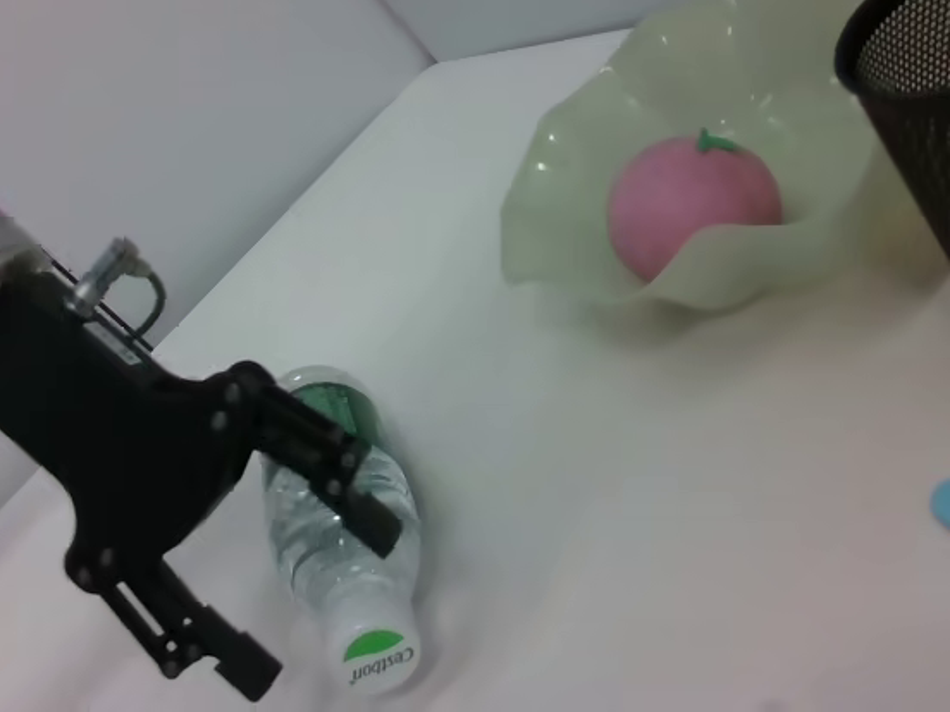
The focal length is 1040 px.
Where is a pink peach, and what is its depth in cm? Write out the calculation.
Position in the image: (696, 207)
Opposite edges: (609, 232), (761, 163)
Size in pixels = √((761 − 609)² + (232 − 163)²) = 167 px
Real size ≈ 6.3 cm
Distance from the camera = focal length × real size ÷ size in pixels = 1040 × 6.3 ÷ 167 = 39.2 cm
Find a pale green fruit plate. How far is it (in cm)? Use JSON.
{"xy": [573, 171], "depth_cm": 49.4}
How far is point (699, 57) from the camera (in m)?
0.498
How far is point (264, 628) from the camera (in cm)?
46.0
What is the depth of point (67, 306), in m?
0.323
